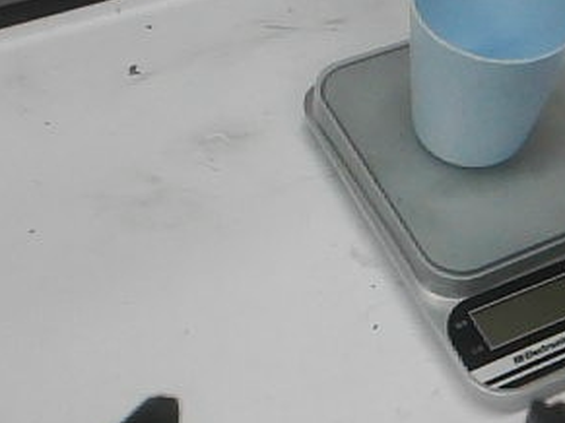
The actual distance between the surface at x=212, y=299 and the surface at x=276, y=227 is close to 2.0 in.
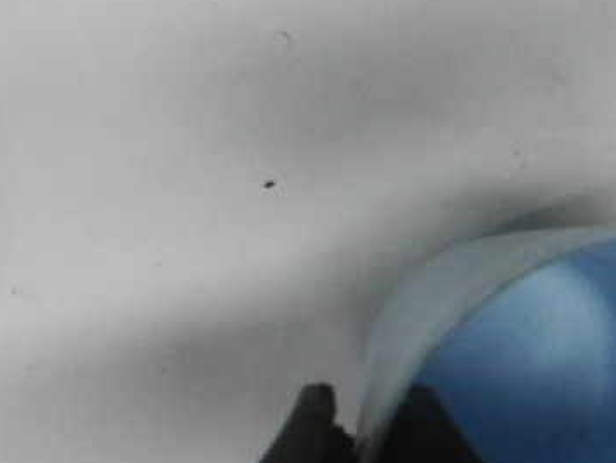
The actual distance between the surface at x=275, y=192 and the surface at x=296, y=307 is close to 1.0 in.
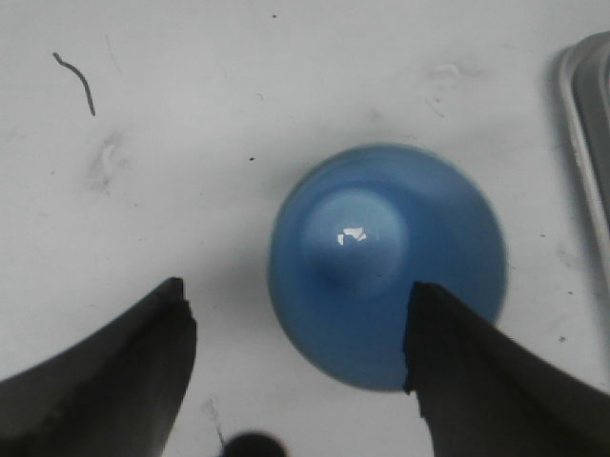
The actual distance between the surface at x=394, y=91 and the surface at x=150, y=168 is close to 4.9 in.
